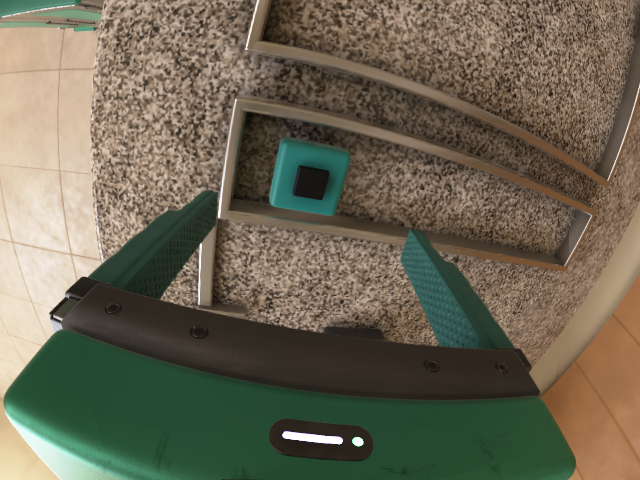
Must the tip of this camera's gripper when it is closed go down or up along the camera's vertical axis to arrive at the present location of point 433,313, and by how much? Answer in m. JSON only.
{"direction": "down", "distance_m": 0.046}

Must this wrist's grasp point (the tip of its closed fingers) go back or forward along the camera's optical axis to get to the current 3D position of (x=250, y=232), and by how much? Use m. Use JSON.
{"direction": "forward", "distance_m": 0.137}

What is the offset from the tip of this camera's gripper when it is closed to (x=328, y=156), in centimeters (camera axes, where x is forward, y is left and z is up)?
(5.9, -1.2, 6.3)

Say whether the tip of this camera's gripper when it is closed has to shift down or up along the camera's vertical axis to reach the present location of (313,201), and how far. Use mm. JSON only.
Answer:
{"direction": "up", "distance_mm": 26}

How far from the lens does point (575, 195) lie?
1.256ft

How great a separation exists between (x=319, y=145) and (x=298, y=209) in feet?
0.202

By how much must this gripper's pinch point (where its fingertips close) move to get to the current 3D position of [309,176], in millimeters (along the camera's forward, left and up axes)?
(59, 4, 45)

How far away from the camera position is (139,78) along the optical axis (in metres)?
0.242

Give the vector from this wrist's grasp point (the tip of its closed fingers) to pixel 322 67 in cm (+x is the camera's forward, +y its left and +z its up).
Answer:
(5.0, -0.7, 14.7)

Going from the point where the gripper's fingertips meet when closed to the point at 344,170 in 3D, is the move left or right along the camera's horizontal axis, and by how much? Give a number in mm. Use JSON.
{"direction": "right", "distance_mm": 27}

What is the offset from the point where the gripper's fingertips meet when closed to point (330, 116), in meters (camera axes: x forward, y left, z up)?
(0.056, -0.014, 0.099)

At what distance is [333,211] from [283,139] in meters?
0.081

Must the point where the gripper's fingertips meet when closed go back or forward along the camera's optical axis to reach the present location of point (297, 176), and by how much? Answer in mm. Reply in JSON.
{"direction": "forward", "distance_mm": 58}

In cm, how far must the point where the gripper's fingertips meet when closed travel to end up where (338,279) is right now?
19.9

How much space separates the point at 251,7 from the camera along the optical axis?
0.227 meters

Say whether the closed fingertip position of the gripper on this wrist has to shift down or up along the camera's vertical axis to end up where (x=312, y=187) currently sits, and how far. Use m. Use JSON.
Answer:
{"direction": "up", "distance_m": 0.037}

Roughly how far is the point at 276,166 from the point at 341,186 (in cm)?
6.1

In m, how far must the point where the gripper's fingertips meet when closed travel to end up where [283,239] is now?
0.152

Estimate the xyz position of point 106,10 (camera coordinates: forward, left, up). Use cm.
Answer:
(19.8, 20.4, 22.0)

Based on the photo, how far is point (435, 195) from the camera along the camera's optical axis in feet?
1.155
